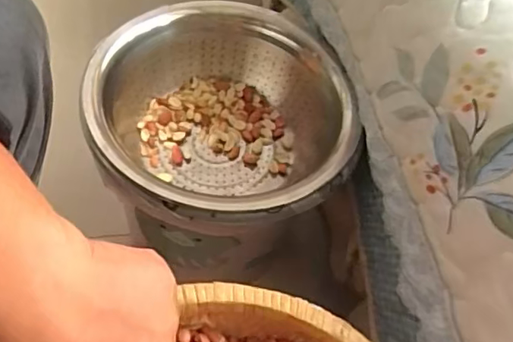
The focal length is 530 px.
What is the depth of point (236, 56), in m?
0.494
